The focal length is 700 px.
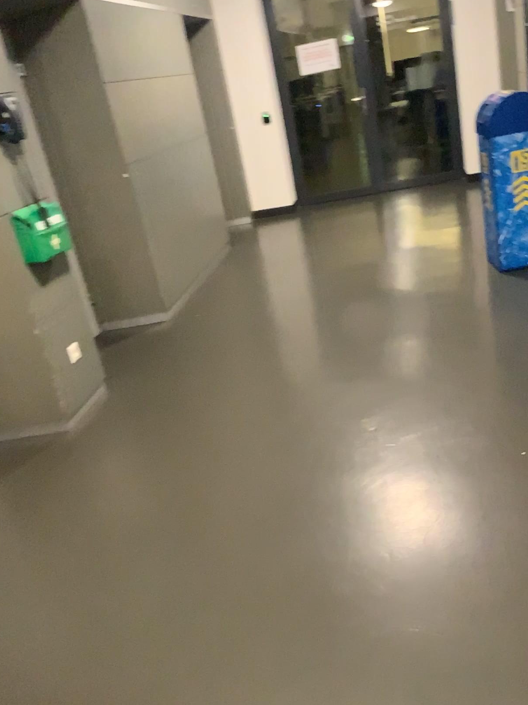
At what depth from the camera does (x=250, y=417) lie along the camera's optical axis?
10.7 feet

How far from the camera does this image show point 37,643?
6.99 feet

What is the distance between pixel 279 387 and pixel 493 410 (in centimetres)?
108

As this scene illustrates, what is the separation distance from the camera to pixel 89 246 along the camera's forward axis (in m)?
4.71

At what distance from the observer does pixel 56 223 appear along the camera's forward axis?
3.44m

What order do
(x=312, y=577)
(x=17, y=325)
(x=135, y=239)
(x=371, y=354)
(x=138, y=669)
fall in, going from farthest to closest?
(x=135, y=239) → (x=371, y=354) → (x=17, y=325) → (x=312, y=577) → (x=138, y=669)

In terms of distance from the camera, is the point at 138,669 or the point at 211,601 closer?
the point at 138,669

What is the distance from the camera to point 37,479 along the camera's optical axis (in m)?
3.14

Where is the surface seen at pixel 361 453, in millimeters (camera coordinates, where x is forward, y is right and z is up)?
(2747, 385, -395)

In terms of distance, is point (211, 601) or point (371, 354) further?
point (371, 354)

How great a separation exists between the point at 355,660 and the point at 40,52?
394 cm

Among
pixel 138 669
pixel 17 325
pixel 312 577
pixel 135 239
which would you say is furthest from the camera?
pixel 135 239

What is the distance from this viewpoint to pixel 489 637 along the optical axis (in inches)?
69.9

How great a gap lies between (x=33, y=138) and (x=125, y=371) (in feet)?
5.29

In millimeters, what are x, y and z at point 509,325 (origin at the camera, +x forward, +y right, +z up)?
(3620, 1279, 142)

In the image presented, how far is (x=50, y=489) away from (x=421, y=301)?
239 cm

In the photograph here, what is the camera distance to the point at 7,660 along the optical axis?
2089 mm

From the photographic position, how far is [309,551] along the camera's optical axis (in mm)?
2254

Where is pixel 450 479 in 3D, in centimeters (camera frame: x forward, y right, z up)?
(246, 66, -45)

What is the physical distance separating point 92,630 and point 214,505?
0.65 meters

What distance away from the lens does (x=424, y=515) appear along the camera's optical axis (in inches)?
90.6

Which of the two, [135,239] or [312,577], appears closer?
[312,577]

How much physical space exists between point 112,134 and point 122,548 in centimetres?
307
